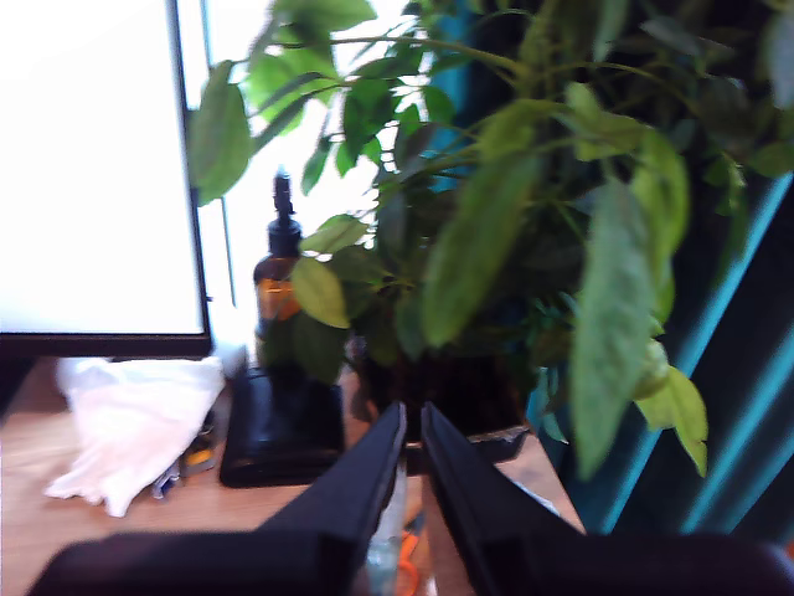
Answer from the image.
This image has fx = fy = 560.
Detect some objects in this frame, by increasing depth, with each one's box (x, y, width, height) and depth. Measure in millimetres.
- computer monitor: [0, 0, 211, 358]; 343 mm
- orange scissors: [398, 513, 26, 83]; 409 mm
- white crumpled tissue: [45, 356, 180, 161]; 425 mm
- amber dropper bottle: [253, 166, 48, 188]; 473 mm
- black plant pot: [345, 356, 185, 118]; 508 mm
- teal curtain: [434, 17, 360, 526]; 613 mm

